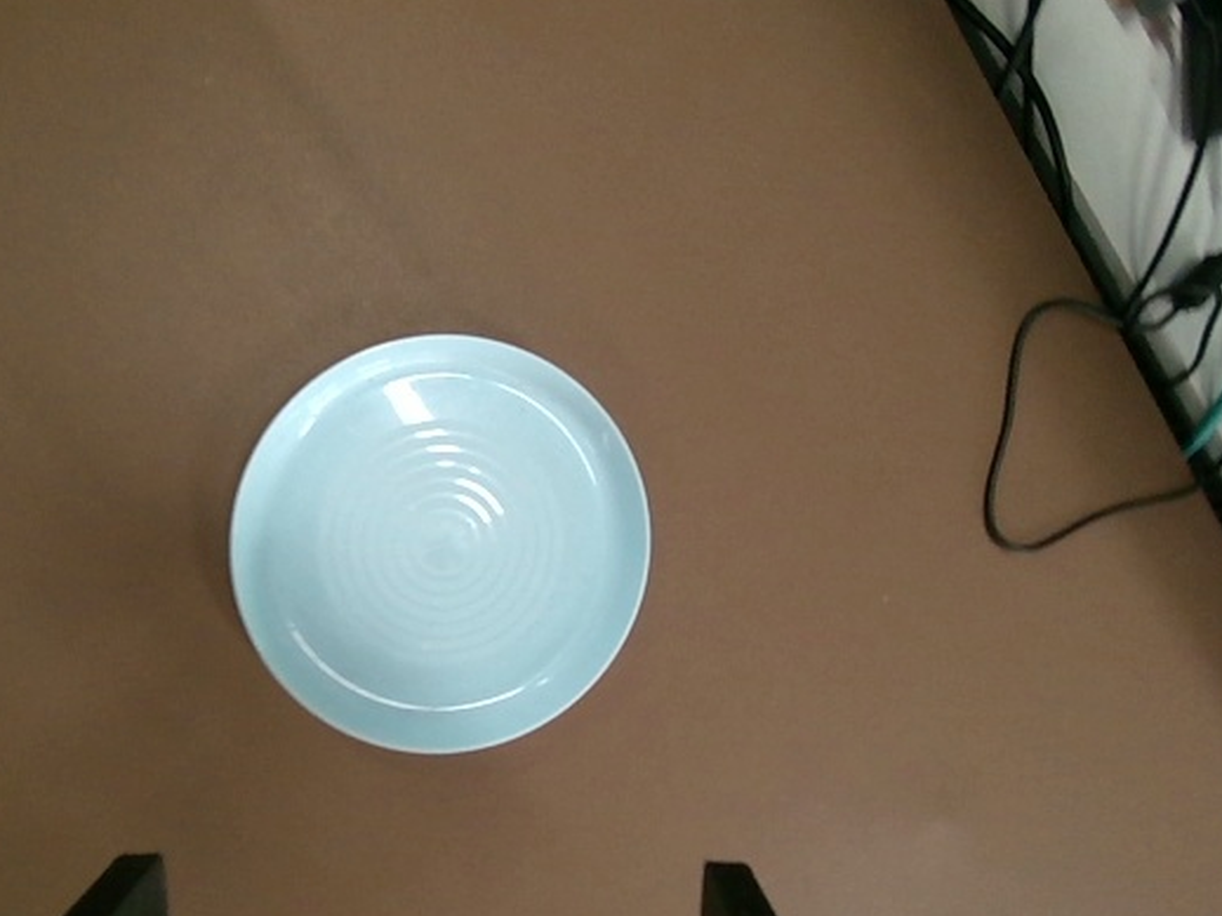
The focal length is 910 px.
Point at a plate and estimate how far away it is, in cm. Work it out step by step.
Pixel: (441, 514)
Edges: (231, 543), (648, 543)
Size in the image = 648 − 231 = 417 px
Physical size ≈ 18.4 cm
Distance = focal length × physical size / size in the image = 910 × 18.4 / 417 = 40.2 cm
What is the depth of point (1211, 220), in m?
0.456
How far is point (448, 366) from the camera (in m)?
0.392
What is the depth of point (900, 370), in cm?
44.7
